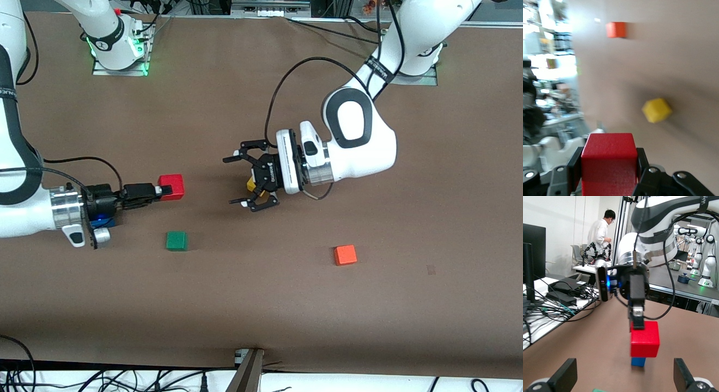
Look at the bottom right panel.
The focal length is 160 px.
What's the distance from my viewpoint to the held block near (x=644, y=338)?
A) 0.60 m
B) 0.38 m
B
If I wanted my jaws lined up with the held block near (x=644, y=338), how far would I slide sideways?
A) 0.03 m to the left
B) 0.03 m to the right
B
